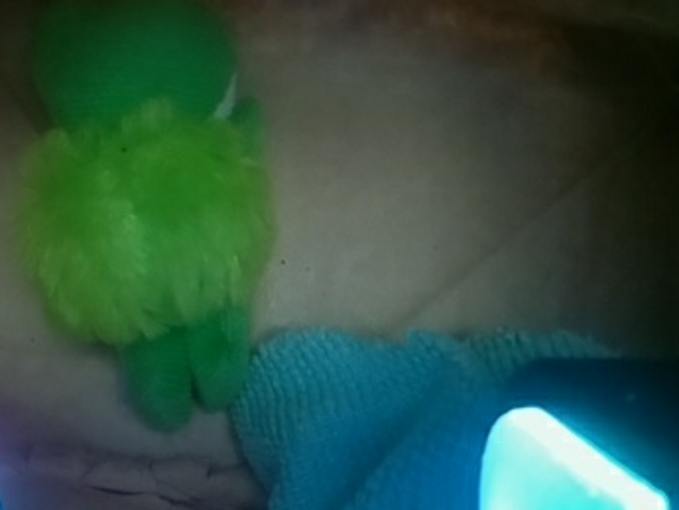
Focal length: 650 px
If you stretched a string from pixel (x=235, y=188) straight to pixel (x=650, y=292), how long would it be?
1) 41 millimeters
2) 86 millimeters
2) 86 millimeters
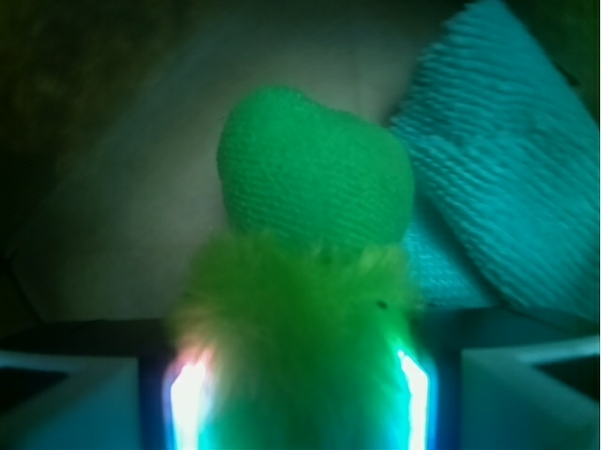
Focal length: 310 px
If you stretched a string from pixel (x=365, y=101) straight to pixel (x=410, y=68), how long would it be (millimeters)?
22 millimeters.
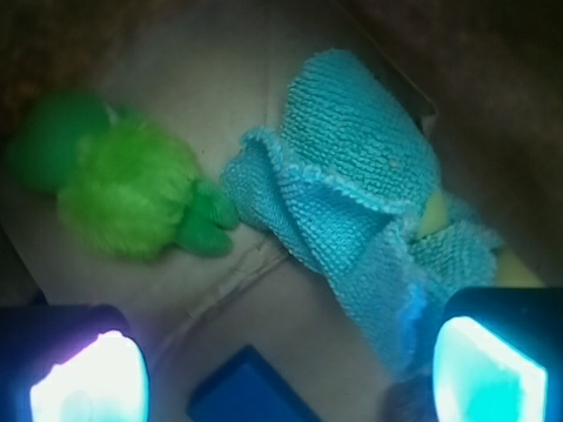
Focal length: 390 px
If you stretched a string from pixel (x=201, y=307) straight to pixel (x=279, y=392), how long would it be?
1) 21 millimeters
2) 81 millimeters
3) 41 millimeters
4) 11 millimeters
3) 41 millimeters
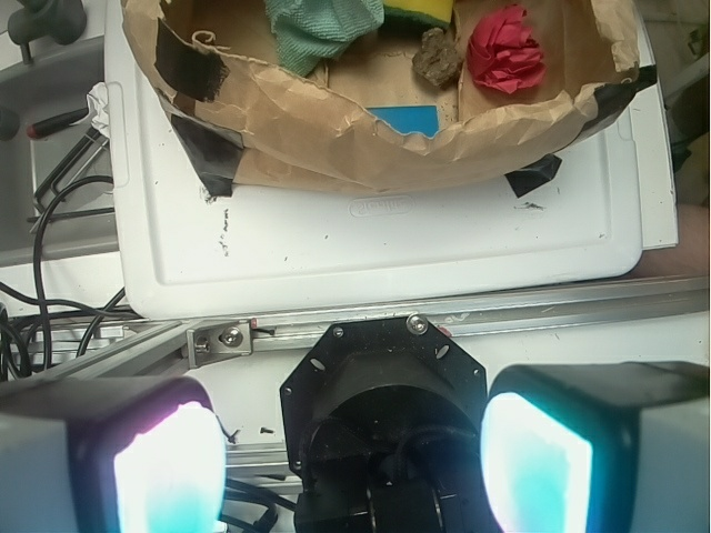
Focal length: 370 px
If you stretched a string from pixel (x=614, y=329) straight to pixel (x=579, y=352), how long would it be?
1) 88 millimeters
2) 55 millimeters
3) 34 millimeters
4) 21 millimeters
3) 34 millimeters
